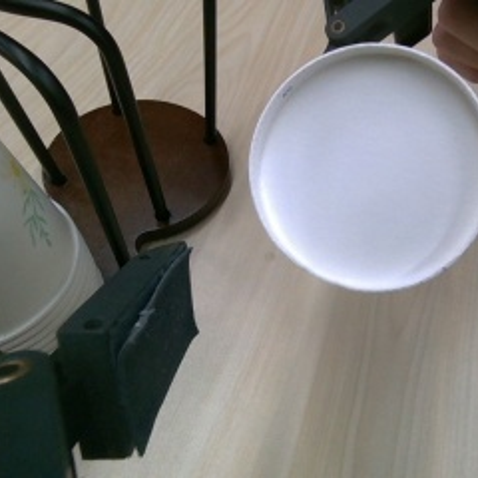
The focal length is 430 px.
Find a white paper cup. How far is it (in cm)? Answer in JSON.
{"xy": [373, 156], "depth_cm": 9.5}
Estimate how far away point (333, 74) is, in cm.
9.4
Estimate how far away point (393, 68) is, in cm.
9.0
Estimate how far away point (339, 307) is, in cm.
23.7
